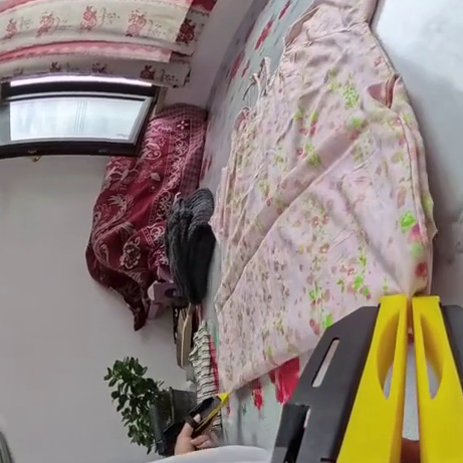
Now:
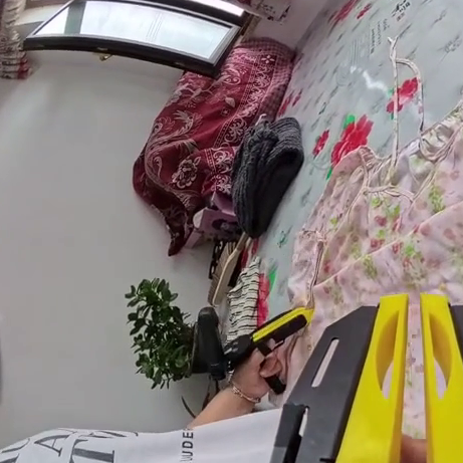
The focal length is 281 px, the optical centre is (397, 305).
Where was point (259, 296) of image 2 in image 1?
[211, 355]
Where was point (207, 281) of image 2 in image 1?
[173, 346]
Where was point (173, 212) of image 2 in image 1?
[130, 289]
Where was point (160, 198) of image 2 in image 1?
[115, 279]
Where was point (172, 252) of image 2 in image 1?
[137, 326]
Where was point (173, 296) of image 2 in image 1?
[144, 369]
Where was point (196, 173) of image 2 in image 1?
[139, 252]
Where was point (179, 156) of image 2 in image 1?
[121, 239]
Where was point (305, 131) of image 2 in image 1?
[215, 200]
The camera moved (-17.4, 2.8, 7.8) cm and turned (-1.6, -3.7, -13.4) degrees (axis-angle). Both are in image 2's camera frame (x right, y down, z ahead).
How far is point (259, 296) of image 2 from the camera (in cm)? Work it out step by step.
Match in image 1: (211, 355)
Lens distortion: too large to triangulate
Depth: about 75.0 cm
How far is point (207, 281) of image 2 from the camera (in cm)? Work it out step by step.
Match in image 1: (173, 346)
Lens distortion: too large to triangulate
Depth: about 122.8 cm
